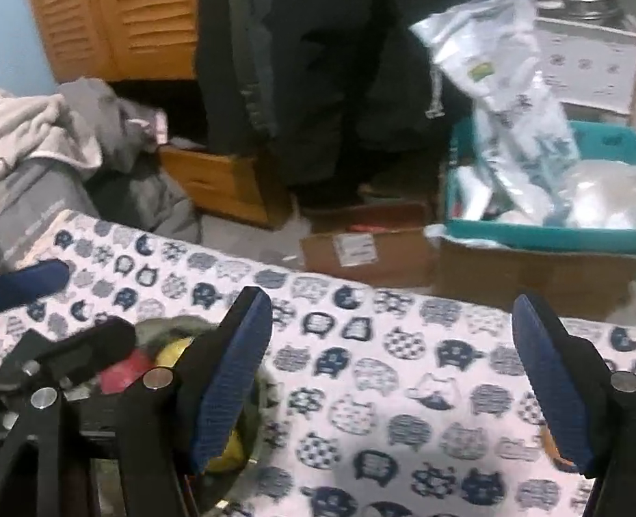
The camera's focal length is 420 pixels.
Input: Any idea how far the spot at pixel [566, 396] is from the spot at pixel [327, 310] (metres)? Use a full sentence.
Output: In the real scene, the spot at pixel [566, 396] and the spot at pixel [327, 310] are separated by 0.392 m, point to point.
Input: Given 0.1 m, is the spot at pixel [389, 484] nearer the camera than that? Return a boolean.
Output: false
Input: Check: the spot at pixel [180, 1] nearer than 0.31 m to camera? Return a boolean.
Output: false
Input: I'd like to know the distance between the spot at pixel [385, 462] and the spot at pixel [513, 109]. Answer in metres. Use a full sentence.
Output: The actual distance between the spot at pixel [385, 462] and the spot at pixel [513, 109] is close to 0.515 m.
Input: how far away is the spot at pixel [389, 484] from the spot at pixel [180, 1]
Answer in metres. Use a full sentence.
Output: The real-world distance between the spot at pixel [180, 1] and the spot at pixel [389, 484] is approximately 0.858 m.
